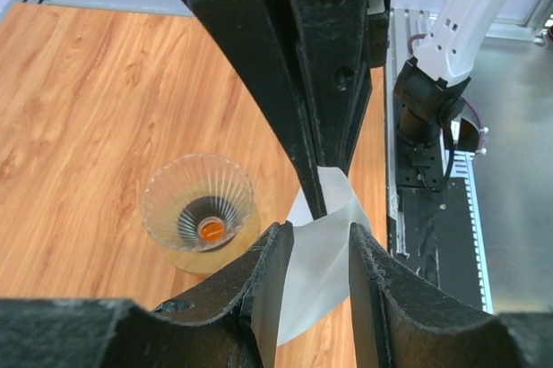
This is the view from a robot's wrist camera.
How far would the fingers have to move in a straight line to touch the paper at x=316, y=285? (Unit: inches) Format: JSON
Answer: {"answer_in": 1.8}
